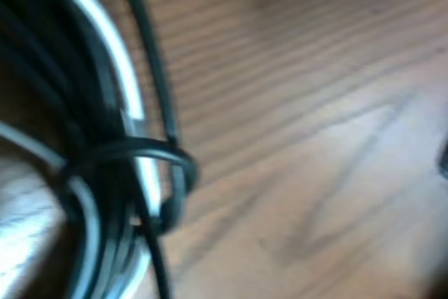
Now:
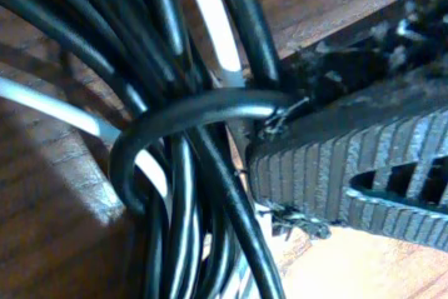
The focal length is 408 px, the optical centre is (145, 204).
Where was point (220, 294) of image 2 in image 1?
[114, 297]
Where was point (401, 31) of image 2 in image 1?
moved
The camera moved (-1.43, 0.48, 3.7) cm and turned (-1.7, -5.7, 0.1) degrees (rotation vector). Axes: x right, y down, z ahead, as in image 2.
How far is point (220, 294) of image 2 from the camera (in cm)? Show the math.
Match in image 1: (114, 297)
Lens distortion: small
With the camera's turn undone = (114, 297) rotated by (1.7, 5.7, -0.1) degrees = (155, 284)
Shift in x = 155 - 220 = -65 px
Pixels from centre = 155 - 145 = 10 px
Depth = (focal length * move right - pixels from centre * move ahead) / shift = (408 * (-1.43) - 10 * 3.7) / (-65) = (-583.44 - 37) / (-65) = -620.44 / (-65) = 9.5 cm
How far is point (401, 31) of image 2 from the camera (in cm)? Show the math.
Match in image 1: it moved, so can't triangulate
Depth by eye ~ 4.9 cm
